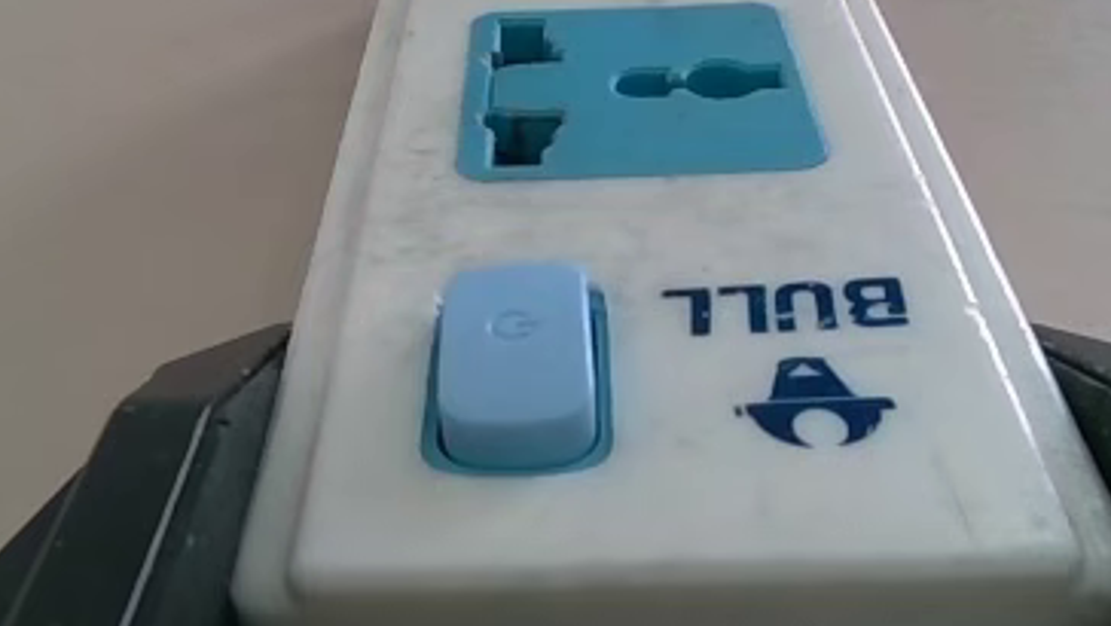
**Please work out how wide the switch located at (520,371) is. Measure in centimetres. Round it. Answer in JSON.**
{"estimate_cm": 1}

